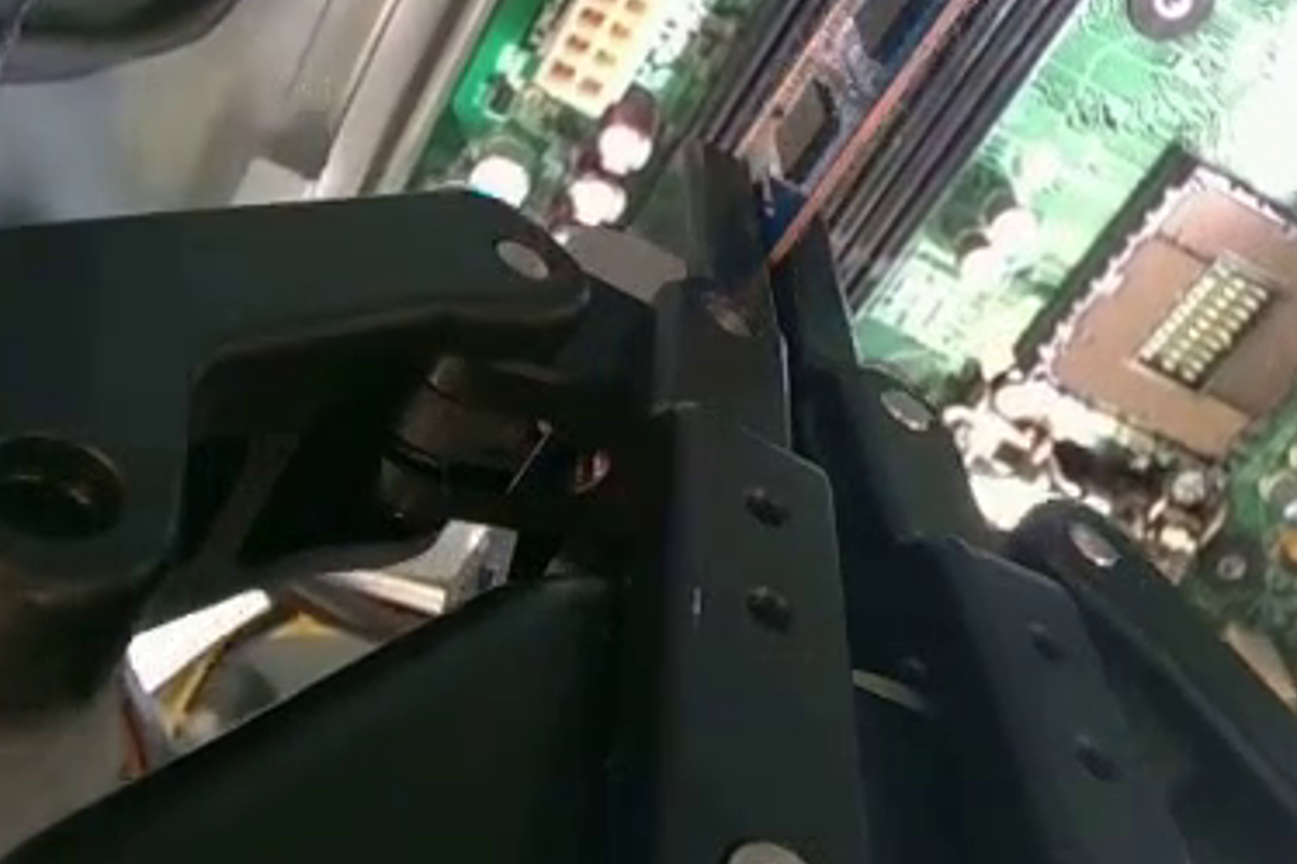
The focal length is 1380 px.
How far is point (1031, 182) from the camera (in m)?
0.200
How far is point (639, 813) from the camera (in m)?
0.065
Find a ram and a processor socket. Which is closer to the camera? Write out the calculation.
Ram: pixel (896, 8), depth ≈ 18.1 cm
Processor socket: pixel (1191, 320), depth ≈ 21.1 cm
Compare the depths: 18.1 < 21.1
Closer: ram
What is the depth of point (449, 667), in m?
0.077
